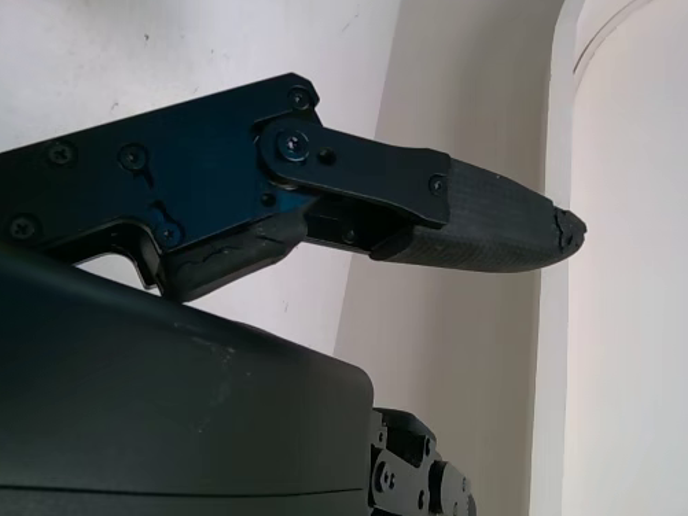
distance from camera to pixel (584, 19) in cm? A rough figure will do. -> 71 centimeters
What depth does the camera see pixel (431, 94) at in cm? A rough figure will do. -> 73 centimeters
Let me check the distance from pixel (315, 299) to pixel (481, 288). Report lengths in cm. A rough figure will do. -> 20 centimeters
